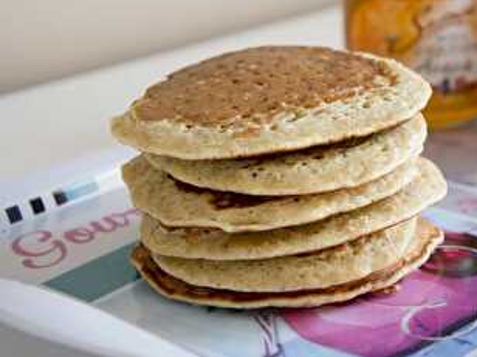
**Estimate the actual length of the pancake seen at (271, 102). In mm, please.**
108 millimetres

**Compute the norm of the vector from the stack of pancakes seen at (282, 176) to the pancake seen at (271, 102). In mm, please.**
37 millimetres

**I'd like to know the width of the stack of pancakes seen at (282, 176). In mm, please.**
100 millimetres

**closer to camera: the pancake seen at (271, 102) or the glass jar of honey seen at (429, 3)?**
the pancake

